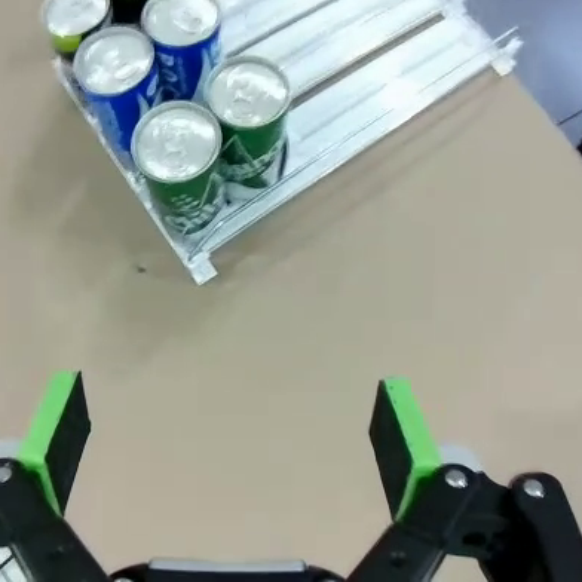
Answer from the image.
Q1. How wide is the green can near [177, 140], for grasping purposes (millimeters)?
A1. About 45 mm.

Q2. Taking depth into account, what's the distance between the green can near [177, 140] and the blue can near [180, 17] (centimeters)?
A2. About 9.2 cm.

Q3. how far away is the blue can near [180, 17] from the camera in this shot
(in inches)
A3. About 13.0 in.

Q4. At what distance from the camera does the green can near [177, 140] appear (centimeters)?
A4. About 30.6 cm.

